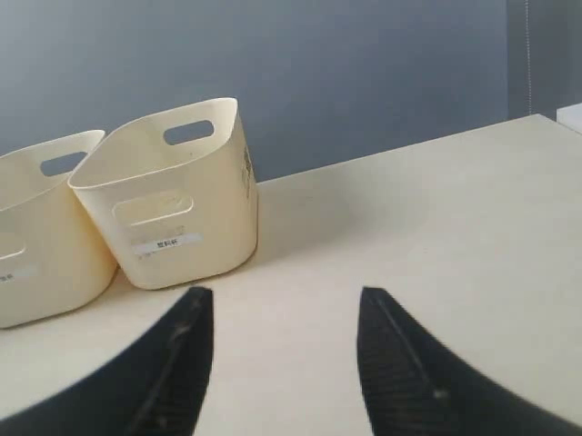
Point (x=346, y=323) lies at roughly 39.1 cm from the camera.
Along the camera's viewing axis, point (x=272, y=277) is 47.6 cm out.
The actual distance between point (x=317, y=367) and point (x=346, y=323) is close to 5.0 cm.
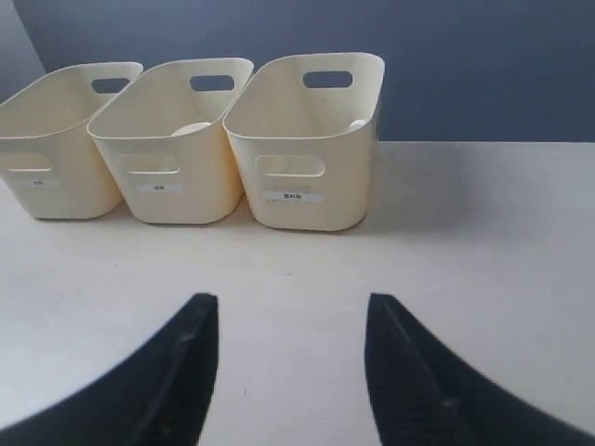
Point (x=58, y=268) lies at roughly 58.6 cm from the camera.
Along the camera's viewing axis, point (x=203, y=290) is 52.0 cm out.
The actual distance between point (x=387, y=404) and point (x=310, y=338) is close to 36.1 cm.
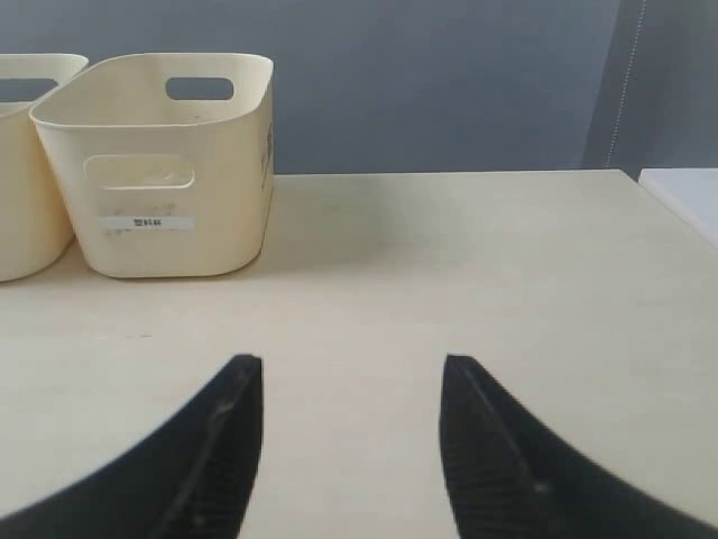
Point (x=560, y=349) lies at roughly 40.8 cm from the camera.
Along the camera's viewing axis, point (x=536, y=270) is 49.9 cm out.
The actual distance between point (x=450, y=319) and point (x=377, y=475) is close to 15.5 cm.
